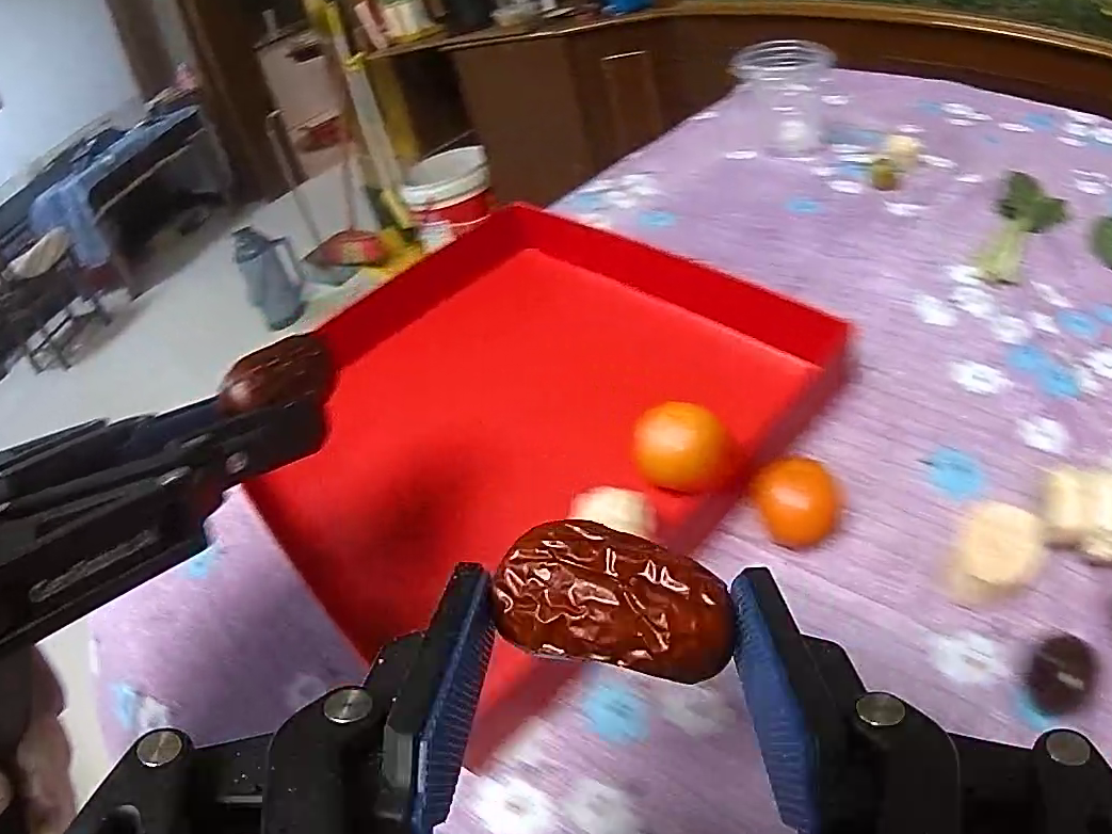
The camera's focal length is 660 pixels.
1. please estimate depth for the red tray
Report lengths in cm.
Around 33.4 cm.
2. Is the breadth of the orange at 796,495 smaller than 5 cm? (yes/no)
Yes.
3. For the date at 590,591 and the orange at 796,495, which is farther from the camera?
The orange.
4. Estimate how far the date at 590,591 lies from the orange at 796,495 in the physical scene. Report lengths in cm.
Around 13.8 cm.
